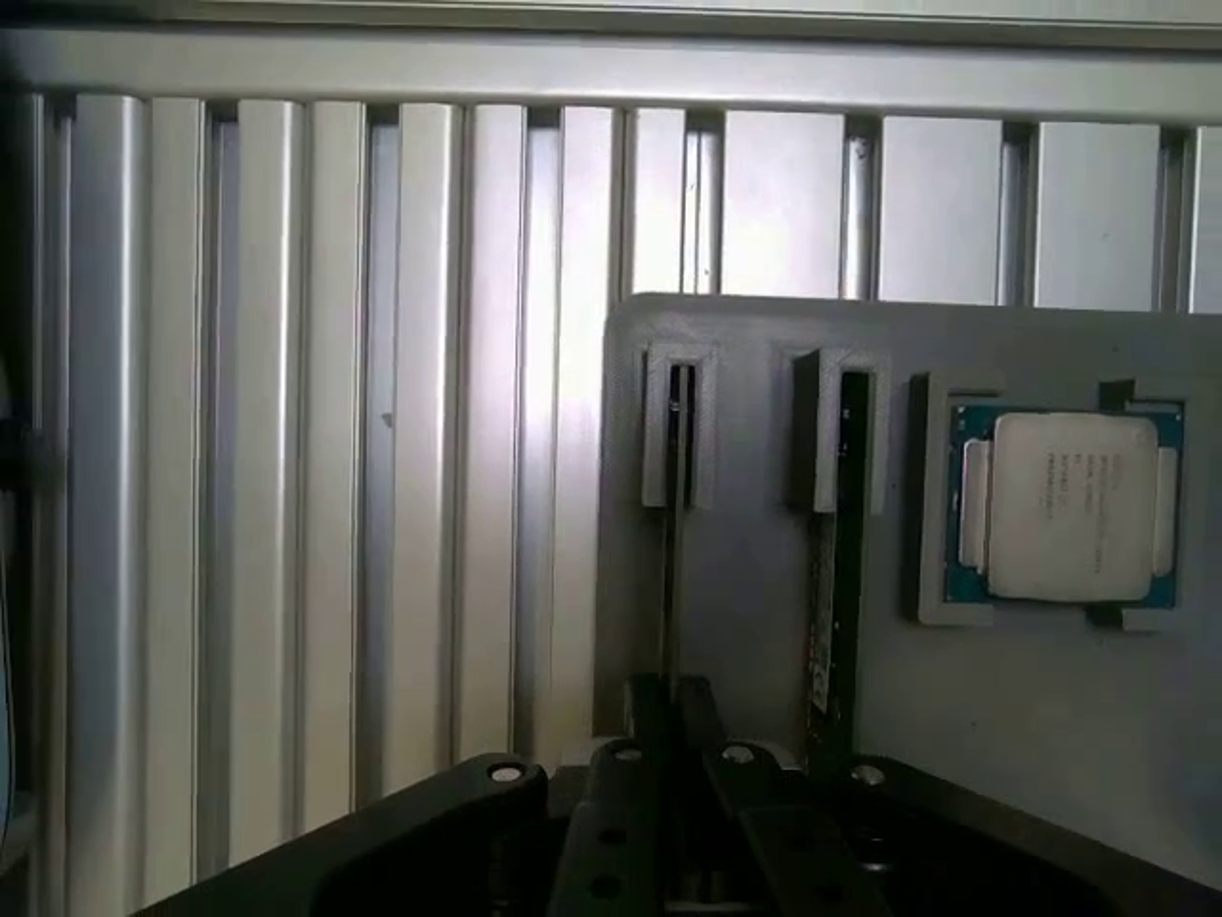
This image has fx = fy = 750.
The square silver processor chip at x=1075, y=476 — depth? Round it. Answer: It's roughly 7 in from the lens.
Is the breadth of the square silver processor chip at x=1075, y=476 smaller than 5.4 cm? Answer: yep
